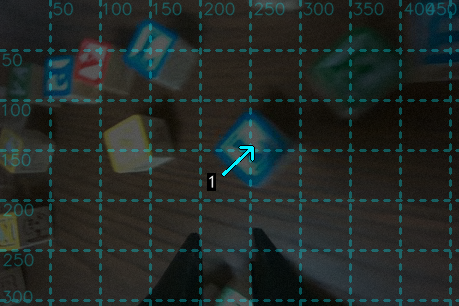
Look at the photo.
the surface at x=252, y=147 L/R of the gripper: right
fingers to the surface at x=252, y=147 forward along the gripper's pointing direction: 0.06 m
